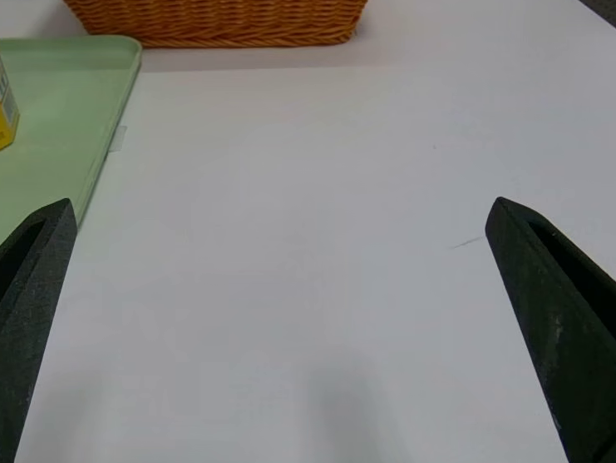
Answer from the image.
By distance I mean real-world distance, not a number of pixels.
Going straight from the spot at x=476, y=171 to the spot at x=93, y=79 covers 0.28 meters.
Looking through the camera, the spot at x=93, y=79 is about 0.40 meters away.
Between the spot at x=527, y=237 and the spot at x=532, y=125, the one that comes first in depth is the spot at x=527, y=237.
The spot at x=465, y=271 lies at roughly 0.27 meters from the camera.
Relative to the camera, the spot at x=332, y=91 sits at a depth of 0.40 meters.
